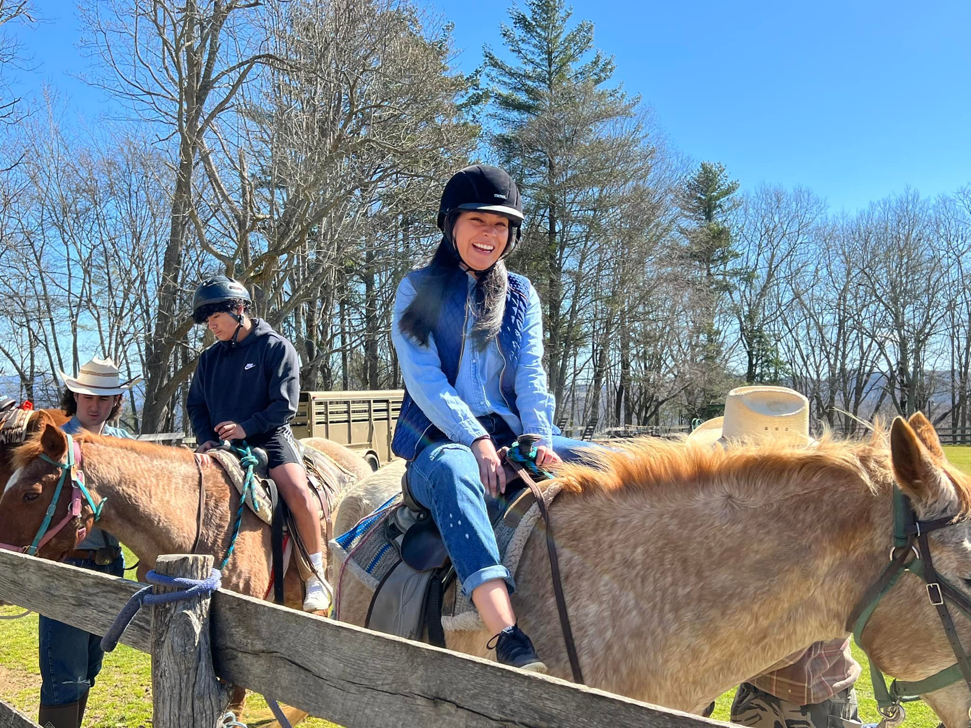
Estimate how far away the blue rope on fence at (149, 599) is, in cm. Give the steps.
Edges: (100, 641), (221, 572)
True span ≈ 36.1 cm
Span in pixels = √((221 - 100)² + (641 - 572)²) = 139 px
Focal length ≈ 660 px
Depth = focal length × true span / span in pixels = 660 × 36.1 / 139 = 171.4 cm
